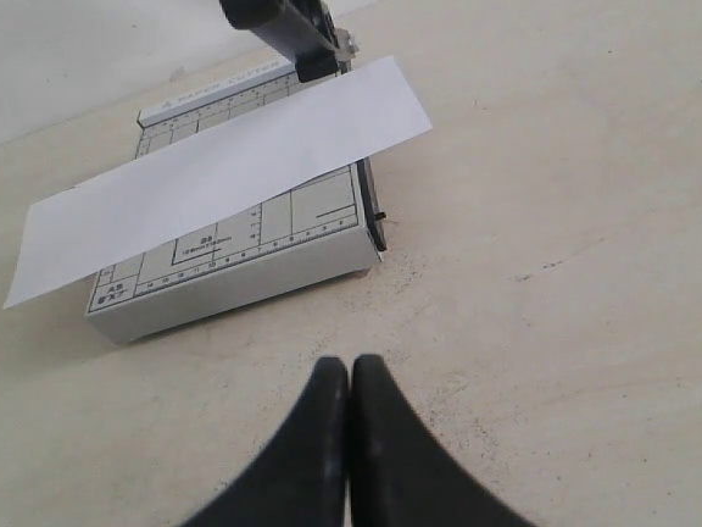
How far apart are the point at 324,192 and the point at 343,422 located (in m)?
0.279

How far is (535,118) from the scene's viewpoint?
1.307ft

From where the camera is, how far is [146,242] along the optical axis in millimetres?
394

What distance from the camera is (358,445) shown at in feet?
0.312

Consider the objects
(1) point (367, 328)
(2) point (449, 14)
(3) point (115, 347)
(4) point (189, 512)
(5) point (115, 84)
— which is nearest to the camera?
(4) point (189, 512)

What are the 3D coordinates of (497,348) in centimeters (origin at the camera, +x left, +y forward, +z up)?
(-7.2, 29.6, -4.1)

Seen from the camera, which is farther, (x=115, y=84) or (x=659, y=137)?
(x=115, y=84)

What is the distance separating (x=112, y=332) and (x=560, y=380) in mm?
264

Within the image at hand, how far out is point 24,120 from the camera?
26.78 inches

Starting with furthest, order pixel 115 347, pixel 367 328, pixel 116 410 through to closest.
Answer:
pixel 115 347 > pixel 116 410 > pixel 367 328

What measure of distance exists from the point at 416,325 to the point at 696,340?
12.9cm

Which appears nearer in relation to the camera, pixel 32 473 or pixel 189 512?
pixel 189 512

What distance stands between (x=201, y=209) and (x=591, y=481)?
0.277 meters

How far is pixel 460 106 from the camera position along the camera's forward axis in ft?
1.436

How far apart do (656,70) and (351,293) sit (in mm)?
246

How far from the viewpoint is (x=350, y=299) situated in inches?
13.81

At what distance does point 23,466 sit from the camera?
1.171 feet

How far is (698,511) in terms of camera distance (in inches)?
8.79

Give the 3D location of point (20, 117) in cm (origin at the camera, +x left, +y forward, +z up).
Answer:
(37.2, 67.7, 16.4)

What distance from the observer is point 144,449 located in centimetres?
33.3

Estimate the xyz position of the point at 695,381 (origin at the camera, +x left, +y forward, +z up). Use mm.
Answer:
(-143, 253, -49)

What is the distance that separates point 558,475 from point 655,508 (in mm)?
35
